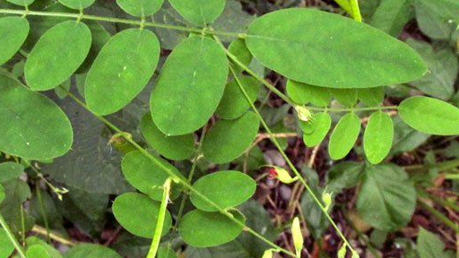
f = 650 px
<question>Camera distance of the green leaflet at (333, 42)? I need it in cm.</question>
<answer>17.9 cm</answer>
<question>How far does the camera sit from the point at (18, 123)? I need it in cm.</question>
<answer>18.7 cm</answer>
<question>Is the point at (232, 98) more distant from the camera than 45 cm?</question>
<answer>no</answer>
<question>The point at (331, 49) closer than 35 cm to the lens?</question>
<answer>yes</answer>
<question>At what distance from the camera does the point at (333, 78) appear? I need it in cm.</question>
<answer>17.7 cm</answer>
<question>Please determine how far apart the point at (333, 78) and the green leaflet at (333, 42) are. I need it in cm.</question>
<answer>1.0 cm</answer>
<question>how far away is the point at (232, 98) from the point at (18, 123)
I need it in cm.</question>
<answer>6.3 cm</answer>
